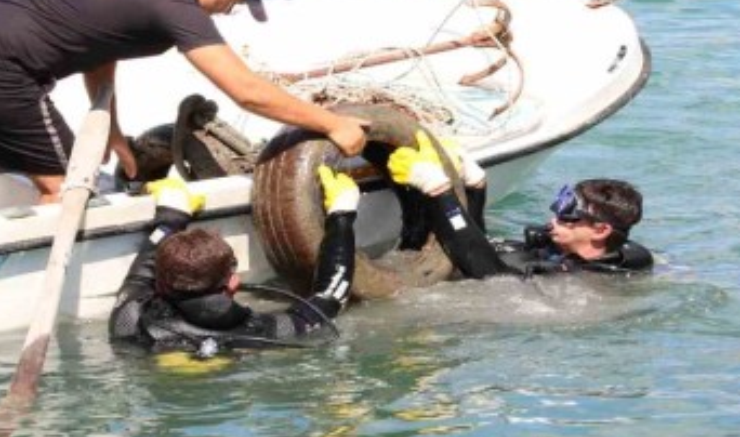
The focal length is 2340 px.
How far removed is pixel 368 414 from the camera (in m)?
8.71

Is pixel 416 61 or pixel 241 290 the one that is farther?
pixel 416 61

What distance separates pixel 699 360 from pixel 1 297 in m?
2.76

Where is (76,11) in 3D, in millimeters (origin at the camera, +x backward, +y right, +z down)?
(-9231, -1154, -813)

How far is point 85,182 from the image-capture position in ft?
29.7

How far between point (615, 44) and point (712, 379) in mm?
2927

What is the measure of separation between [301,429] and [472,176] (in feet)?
5.68

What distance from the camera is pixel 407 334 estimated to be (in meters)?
9.43

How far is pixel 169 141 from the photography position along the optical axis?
10180mm

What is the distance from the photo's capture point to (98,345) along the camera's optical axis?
934 cm

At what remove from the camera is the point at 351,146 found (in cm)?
925

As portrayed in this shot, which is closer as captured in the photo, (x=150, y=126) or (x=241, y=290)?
(x=241, y=290)

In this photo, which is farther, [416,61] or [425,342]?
[416,61]

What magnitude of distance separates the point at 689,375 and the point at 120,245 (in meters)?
2.32

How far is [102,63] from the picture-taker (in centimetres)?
943

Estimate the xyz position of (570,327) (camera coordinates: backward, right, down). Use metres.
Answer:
(-9.51, 0.81, 0.44)

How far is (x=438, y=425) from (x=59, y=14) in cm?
225

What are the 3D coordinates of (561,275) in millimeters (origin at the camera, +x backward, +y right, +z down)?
(-9656, 790, 237)

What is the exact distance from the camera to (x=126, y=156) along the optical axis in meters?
10.1

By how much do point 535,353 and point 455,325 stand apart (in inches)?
15.5

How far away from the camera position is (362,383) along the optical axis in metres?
8.98
